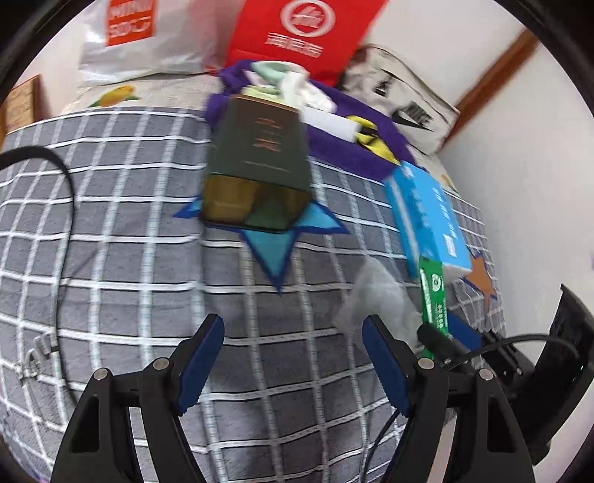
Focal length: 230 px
Would point (294, 392) be more than 30 cm from the camera in this shot?
no
distance camera point (132, 310)
[cm]
12.6 cm
distance from point (214, 331) to point (231, 299) in cm?
6.1 cm
Tell me if point (209, 237) is beyond 10 cm from the camera.
yes
